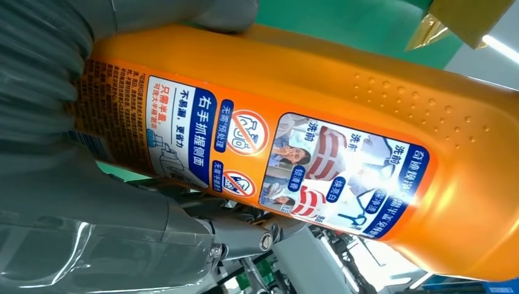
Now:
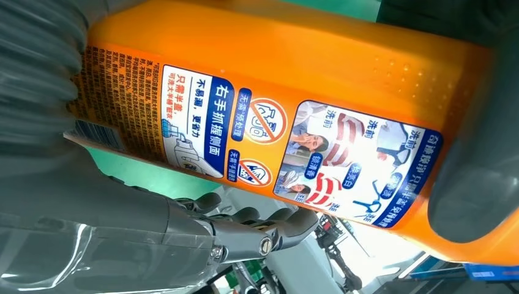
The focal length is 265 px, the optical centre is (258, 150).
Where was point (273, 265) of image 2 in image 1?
[285, 268]
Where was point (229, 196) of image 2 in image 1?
hidden
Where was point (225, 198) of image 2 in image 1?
hidden
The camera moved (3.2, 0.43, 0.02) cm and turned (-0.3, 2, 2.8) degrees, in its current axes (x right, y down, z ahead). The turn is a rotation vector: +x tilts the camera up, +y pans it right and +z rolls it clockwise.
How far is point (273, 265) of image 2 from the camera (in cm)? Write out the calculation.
Match in image 1: (285, 268)
Lens distortion: small
Without the rotation = (285, 268) rotated by (0.3, -2, -2.8) degrees = (281, 265)
Shift in x = 281 − 273 = 8 px, too small to triangulate
Depth ≈ 122.3 cm
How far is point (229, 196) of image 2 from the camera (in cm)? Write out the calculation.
Match in image 1: hidden, so can't triangulate
Depth ≈ 136.7 cm
